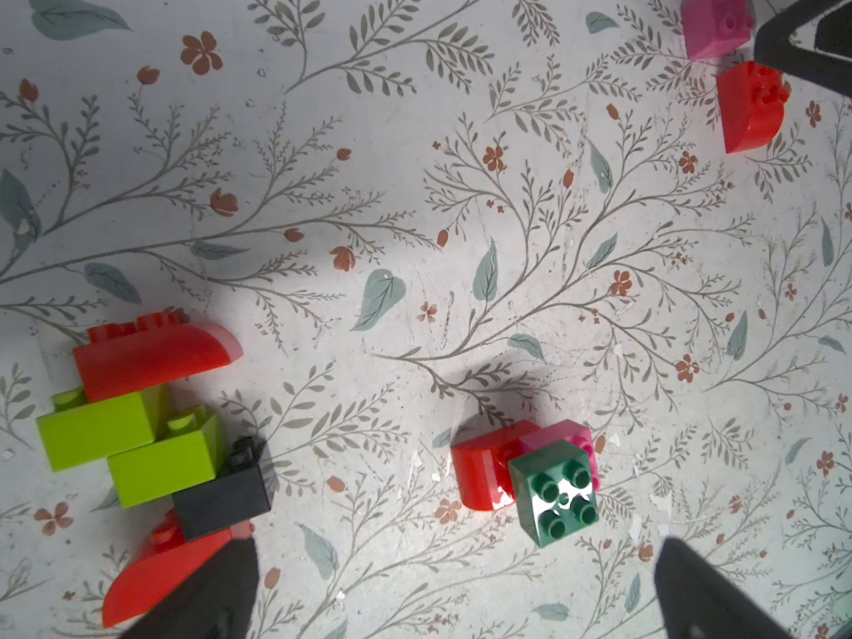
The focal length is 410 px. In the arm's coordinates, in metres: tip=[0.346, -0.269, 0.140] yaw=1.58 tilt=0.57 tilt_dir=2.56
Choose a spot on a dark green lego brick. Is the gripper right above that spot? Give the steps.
Dark green lego brick: pixel (548, 473)
Spot straight below the gripper: (370, 430)
Gap right in the picture: about 0.068 m
Gap up in the picture: about -0.010 m
Picture right, in the arm's axes = (cos(yaw), sin(yaw)) = (cos(1.58), sin(1.58)) = (-0.009, 1.000)
Picture up, in the arm's axes = (-sin(yaw), cos(yaw)) = (-1.000, -0.009)
Move = gap right * picture right + gap up * picture up = 0.068 * (-0.009, 1.000) + (-0.010) * (-1.000, -0.009) = (0.009, 0.068) m
Goal = tip + move = (0.346, -0.269) + (0.009, 0.068) = (0.355, -0.201) m
Distance to move = sqrt(0.009^2 + 0.068^2) = 0.069 m
Lined up (within 0.02 m)? 0.069 >= 0.02, so no
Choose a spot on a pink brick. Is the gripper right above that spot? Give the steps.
Pink brick: pixel (716, 13)
Spot straight below the gripper: (370, 430)
Gap right in the picture: about 0.203 m
Gap up in the picture: about 0.226 m
Picture right, in the arm's axes = (cos(yaw), sin(yaw)) = (cos(1.58), sin(1.58)) = (-0.009, 1.000)
Picture up, in the arm's axes = (-sin(yaw), cos(yaw)) = (-1.000, -0.009)
Move = gap right * picture right + gap up * picture up = 0.203 * (-0.009, 1.000) + 0.226 * (-1.000, -0.009) = (-0.228, 0.201) m
Goal = tip + move = (0.346, -0.269) + (-0.228, 0.201) = (0.118, -0.068) m
Distance to move = sqrt((-0.228)^2 + 0.201^2) = 0.304 m
Lined up (within 0.02 m)? 0.304 >= 0.02, so no
